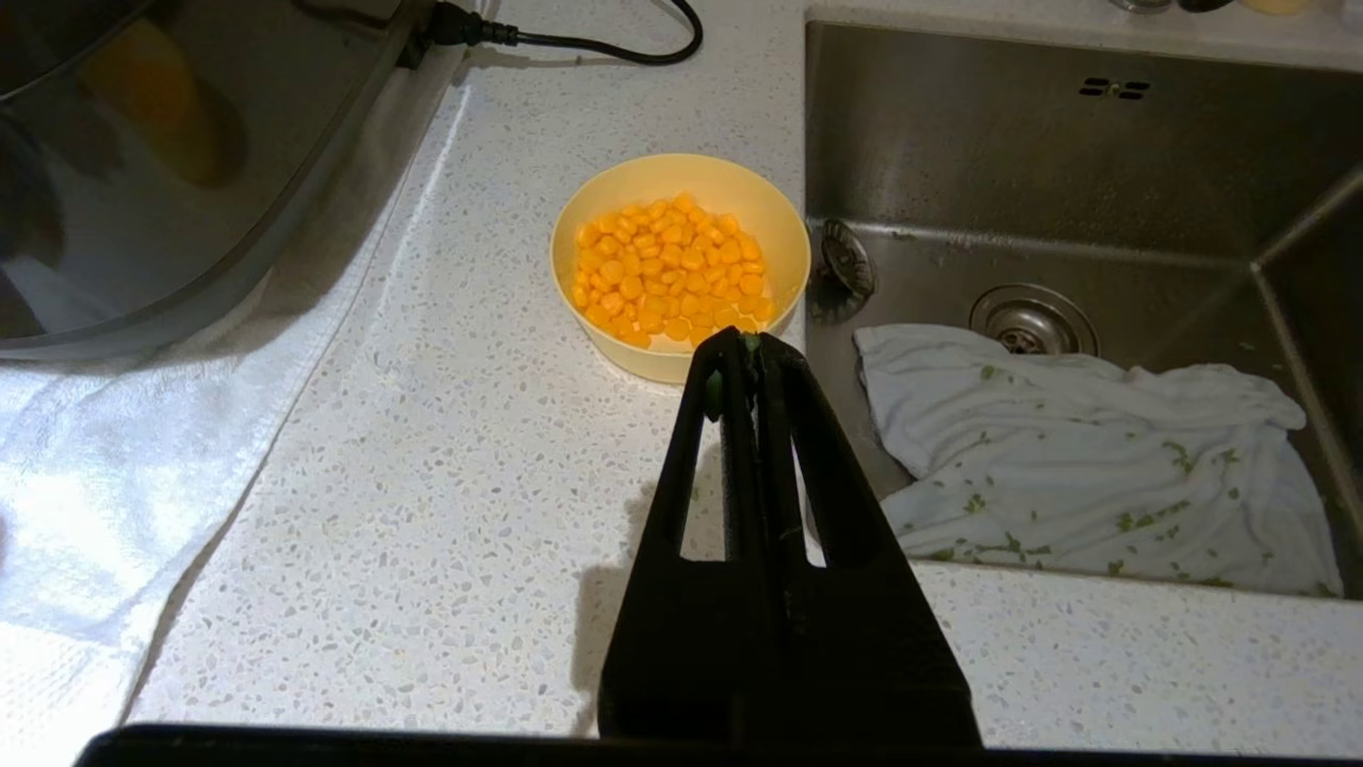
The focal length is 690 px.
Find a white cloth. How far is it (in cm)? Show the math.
Pixel: (1087, 458)
Edges: (877, 437), (1312, 479)
Size in the image = √((1312 − 877)² + (479 − 437)²) = 437 px
True size ≈ 36.6 cm
Distance = focal length × true size ÷ size in the image = 690 × 36.6 ÷ 437 = 57.8 cm
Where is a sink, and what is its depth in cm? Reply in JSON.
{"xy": [1066, 139], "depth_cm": 56.0}
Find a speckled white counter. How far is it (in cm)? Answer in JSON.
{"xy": [458, 511], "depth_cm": 32.9}
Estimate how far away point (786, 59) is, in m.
0.466
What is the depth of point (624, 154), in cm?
43.0
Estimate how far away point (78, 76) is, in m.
0.205
